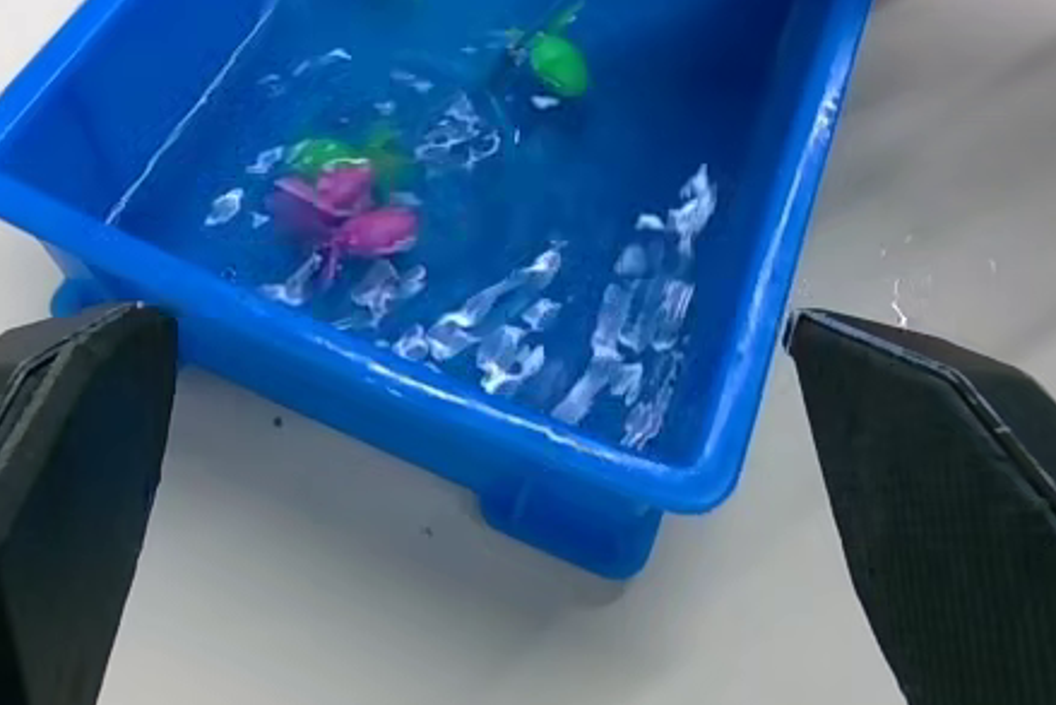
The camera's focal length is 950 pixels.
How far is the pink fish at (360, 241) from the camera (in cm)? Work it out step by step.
Physical size ~ 2.7 cm
Edges: (328, 255), (417, 218)
Size in the image = sqrt((417 - 328)**2 + (255 - 218)**2) = 96 px
Depth = focal length * physical size / size in the image = 950 * 2.7 / 96 = 26.7 cm
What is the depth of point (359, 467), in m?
0.249
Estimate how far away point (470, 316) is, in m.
0.259
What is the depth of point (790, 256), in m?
0.207
